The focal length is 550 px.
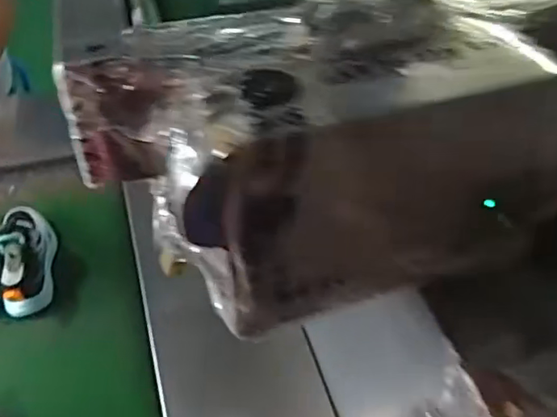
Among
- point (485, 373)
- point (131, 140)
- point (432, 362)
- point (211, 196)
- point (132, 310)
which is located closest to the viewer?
point (211, 196)

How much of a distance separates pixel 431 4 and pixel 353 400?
0.588 metres

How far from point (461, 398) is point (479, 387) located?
28 mm

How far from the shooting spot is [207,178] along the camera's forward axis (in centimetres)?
30.1

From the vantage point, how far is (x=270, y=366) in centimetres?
100.7

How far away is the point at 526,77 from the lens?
32.4 centimetres

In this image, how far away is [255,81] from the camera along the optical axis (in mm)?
319

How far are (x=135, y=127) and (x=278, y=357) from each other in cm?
73.2

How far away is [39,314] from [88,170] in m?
0.677

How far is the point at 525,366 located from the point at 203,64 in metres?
0.338

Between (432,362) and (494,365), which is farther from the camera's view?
(432,362)

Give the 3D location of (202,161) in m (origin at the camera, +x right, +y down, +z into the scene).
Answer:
(-0.042, -0.026, 0.304)

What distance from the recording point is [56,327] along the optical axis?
94.3 centimetres

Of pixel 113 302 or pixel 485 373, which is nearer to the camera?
pixel 485 373

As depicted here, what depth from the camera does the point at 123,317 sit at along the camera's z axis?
0.939 m

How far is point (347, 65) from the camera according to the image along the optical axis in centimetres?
32.6

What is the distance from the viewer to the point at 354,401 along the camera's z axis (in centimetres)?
77.8

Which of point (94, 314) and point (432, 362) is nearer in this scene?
point (432, 362)

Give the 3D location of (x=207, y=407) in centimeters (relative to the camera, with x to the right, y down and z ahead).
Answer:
(-13.1, 37.1, 105.7)

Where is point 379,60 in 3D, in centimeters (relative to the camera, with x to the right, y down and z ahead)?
(6.2, -9.0, 33.2)

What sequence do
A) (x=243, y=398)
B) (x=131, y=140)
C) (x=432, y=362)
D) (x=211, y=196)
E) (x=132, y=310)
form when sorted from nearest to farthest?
(x=211, y=196) → (x=131, y=140) → (x=432, y=362) → (x=132, y=310) → (x=243, y=398)

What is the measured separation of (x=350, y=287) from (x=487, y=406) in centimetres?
13.9

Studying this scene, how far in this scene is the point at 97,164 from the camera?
37.1cm
